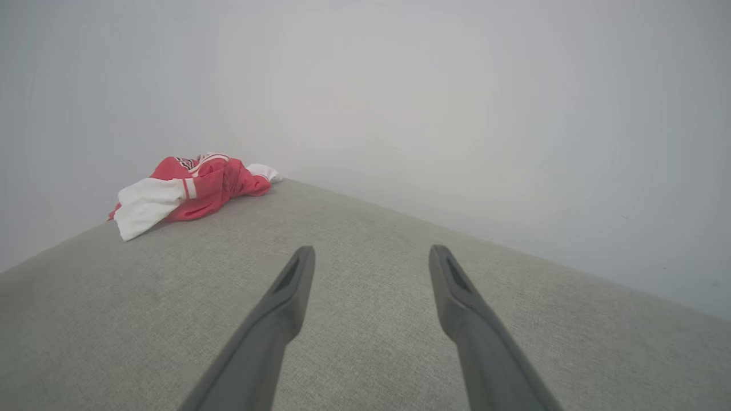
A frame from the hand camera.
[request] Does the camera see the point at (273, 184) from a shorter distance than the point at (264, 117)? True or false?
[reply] True
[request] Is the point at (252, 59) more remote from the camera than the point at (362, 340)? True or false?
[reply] True
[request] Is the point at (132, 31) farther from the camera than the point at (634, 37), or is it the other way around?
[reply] point at (132, 31)
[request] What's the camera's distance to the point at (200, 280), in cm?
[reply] 31.4
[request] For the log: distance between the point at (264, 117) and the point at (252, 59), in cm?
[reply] 13.2
